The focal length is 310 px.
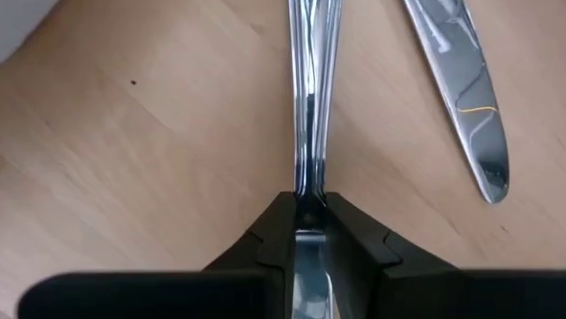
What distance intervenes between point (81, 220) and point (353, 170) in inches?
4.22

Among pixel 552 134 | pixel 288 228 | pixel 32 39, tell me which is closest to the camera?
pixel 288 228

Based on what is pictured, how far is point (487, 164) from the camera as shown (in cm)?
12.6

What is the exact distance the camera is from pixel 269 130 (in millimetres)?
118

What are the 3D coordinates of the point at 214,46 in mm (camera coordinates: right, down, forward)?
(-25, -41, 112)

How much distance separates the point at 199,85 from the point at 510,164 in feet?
0.426

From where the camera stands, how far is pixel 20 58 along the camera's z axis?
0.349 ft

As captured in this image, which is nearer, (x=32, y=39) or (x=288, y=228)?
(x=288, y=228)

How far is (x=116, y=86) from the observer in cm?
11.1

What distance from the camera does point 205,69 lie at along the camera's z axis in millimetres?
113

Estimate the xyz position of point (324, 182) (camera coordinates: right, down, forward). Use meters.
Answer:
(0.015, 0.008, 0.115)

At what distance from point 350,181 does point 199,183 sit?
0.195 feet

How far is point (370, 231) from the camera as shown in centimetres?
7.6

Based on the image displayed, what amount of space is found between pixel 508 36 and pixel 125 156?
0.505 ft

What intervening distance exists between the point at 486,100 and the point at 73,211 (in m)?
0.167

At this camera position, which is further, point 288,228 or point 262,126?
point 262,126

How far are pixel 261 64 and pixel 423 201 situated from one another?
0.281ft

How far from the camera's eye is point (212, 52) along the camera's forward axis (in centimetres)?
11.2

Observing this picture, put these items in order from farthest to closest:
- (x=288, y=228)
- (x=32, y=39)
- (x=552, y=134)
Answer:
(x=552, y=134), (x=32, y=39), (x=288, y=228)

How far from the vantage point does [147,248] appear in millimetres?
122

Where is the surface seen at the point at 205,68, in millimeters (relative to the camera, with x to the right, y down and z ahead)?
(-28, -33, 113)

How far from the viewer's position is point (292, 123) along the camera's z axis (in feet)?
0.387
